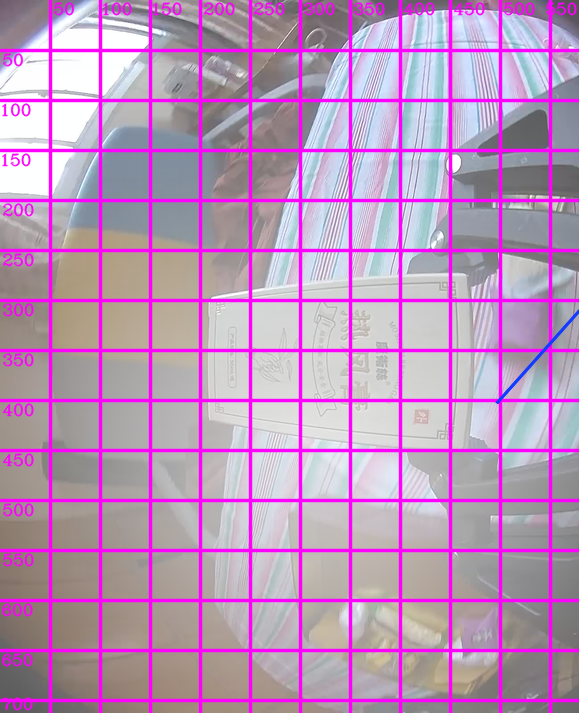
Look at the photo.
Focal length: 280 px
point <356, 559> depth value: 10 in.
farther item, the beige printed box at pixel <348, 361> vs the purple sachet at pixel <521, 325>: The purple sachet.
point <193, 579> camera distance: 31 in.
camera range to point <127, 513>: 40 in.
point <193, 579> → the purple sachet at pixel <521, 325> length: 51 in.
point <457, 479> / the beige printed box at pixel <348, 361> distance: 2 in.
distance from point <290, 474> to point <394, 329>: 12 in.
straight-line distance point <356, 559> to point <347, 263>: 14 in.
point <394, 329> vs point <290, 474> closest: Point <394, 329>.
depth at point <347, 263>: 11 in.
